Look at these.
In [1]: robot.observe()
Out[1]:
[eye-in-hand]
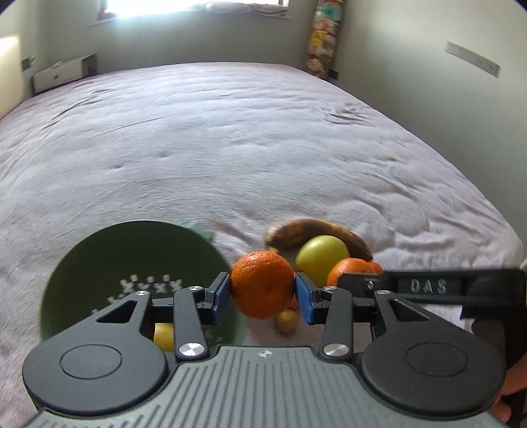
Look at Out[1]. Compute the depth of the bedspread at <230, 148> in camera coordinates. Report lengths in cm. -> ~51.0 cm
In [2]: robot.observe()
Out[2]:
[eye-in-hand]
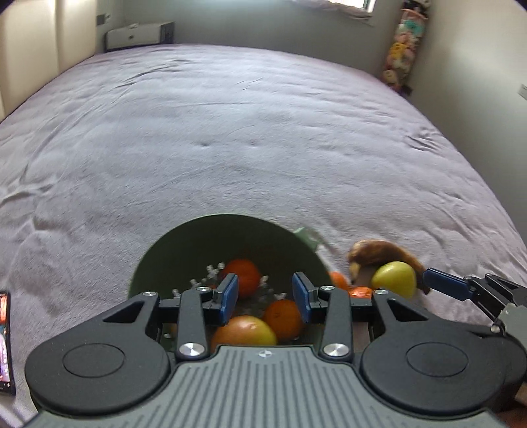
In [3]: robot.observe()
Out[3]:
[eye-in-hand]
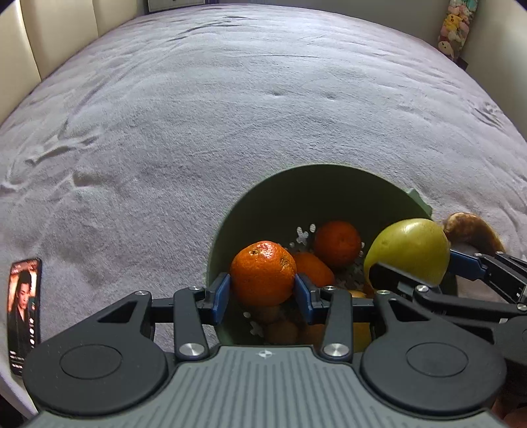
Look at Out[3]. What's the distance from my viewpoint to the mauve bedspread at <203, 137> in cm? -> ~32.7 cm
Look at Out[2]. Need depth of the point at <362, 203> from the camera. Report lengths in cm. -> ~42.8 cm
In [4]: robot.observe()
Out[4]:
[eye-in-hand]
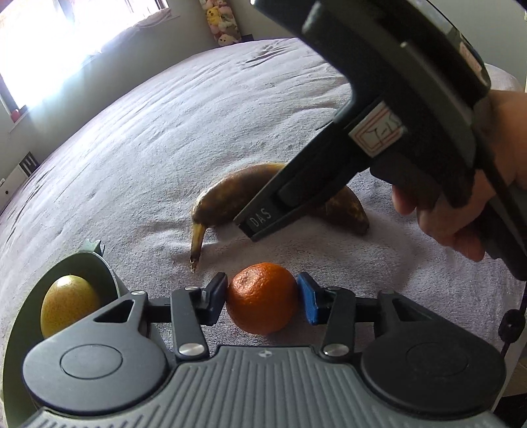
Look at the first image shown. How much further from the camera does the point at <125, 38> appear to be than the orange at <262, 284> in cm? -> ~126.1 cm
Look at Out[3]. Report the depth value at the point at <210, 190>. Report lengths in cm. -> ~27.9 cm
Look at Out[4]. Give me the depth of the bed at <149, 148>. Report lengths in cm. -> ~40.5 cm
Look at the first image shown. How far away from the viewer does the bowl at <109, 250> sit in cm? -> ~23.1 cm
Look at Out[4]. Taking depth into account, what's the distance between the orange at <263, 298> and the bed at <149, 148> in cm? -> ~39.3 cm
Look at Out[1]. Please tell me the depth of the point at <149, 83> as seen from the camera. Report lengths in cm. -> ~88.4 cm
